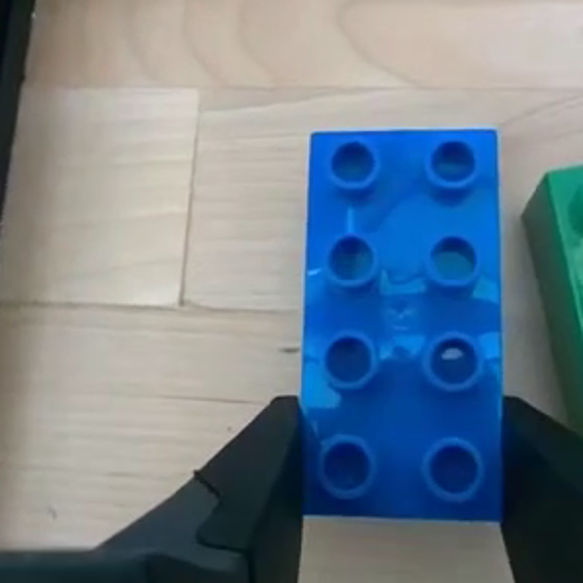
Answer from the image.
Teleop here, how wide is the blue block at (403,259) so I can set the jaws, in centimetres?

3.1

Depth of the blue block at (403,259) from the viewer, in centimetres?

10.2

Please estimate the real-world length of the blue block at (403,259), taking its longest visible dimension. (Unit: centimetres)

6.2

